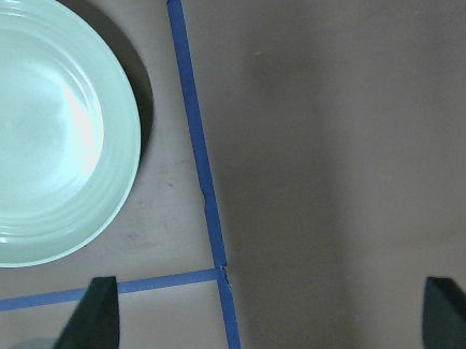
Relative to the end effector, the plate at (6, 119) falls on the left.
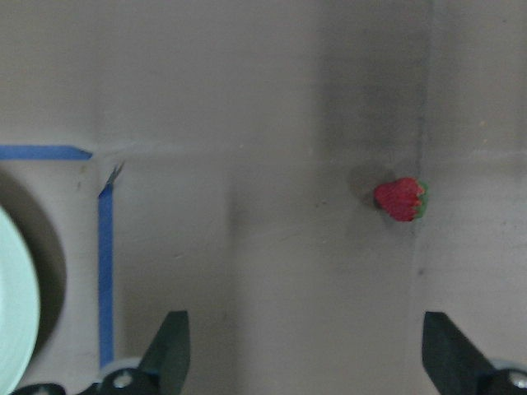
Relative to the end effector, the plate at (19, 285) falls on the left.
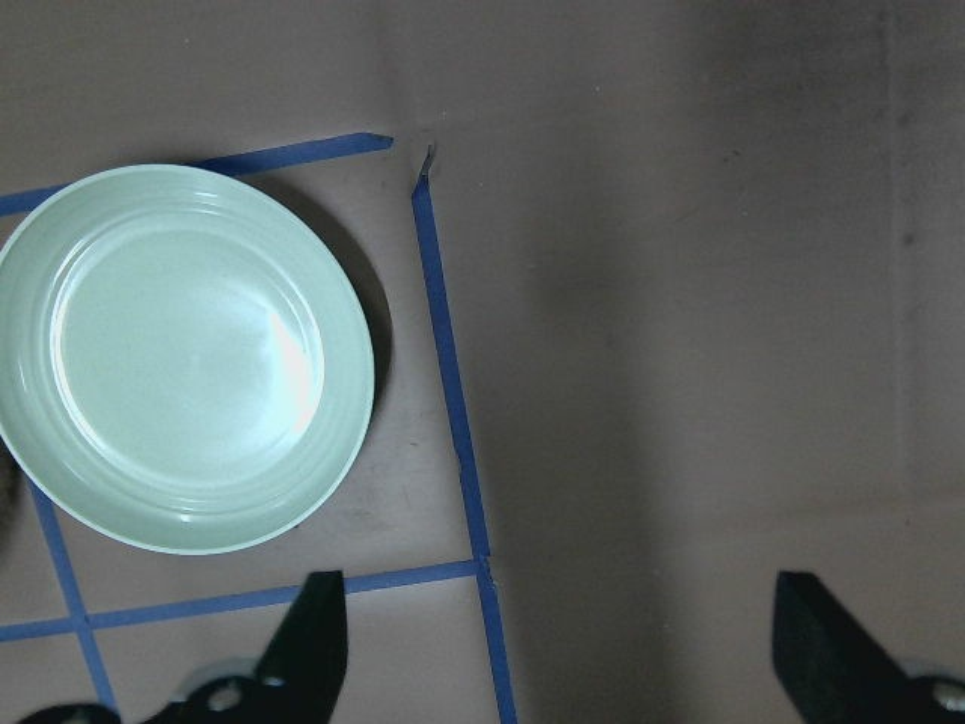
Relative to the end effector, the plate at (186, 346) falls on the left.
